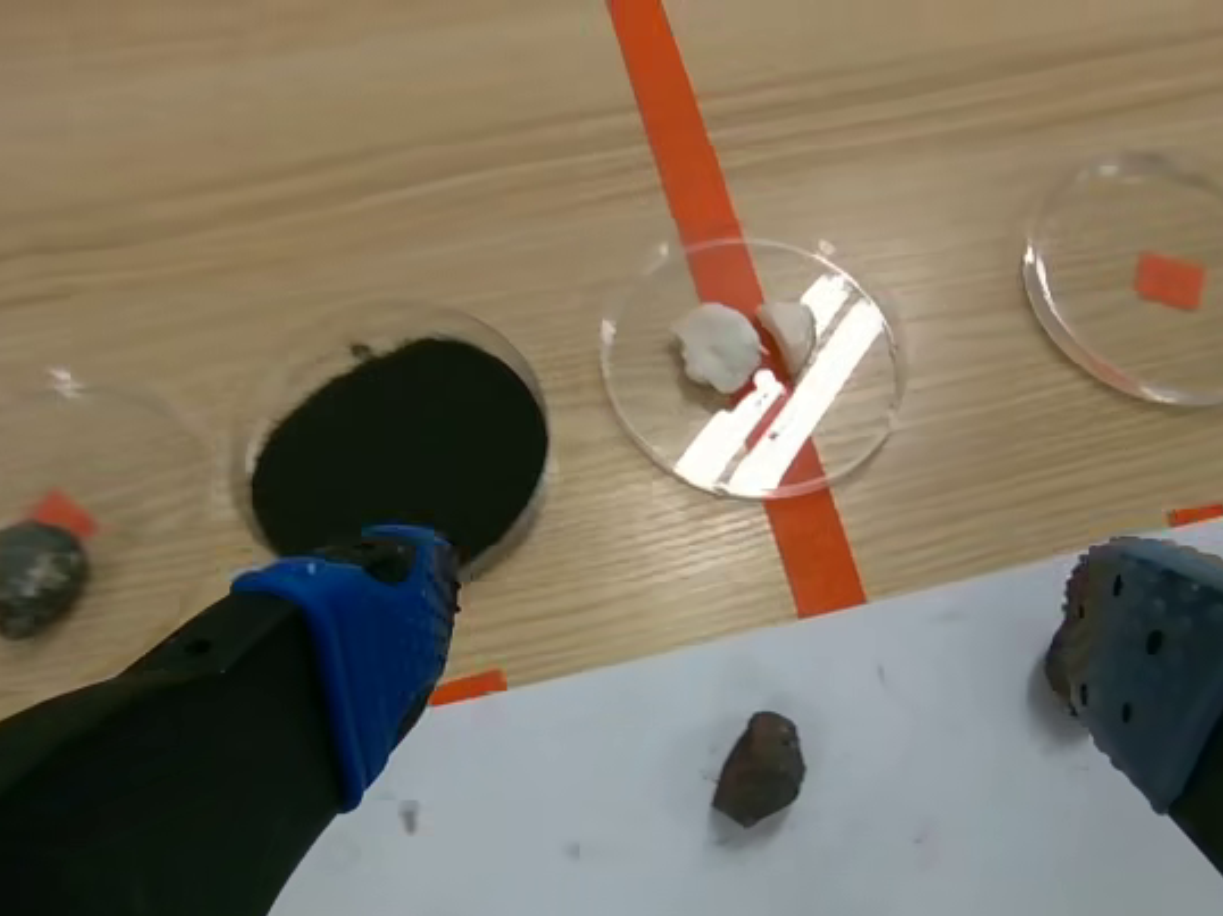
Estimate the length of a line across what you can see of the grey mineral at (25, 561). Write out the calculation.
True size: about 2.6 cm
Edges: (6, 527), (58, 620)
Apparent size = sqrt((58 - 6)^2 + (620 - 527)^2) = 107 px
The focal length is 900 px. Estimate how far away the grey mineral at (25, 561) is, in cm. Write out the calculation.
Depth = focal length * true size / apparent size = 900 * 2.6 / 107 = 21.9 cm
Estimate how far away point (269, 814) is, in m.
0.086
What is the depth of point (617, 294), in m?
0.261
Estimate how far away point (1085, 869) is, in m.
0.222
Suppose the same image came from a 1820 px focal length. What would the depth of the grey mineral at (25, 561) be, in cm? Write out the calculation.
Depth = focal length * true size / apparent size = 1820 * 2.6 / 107 = 44.2 cm
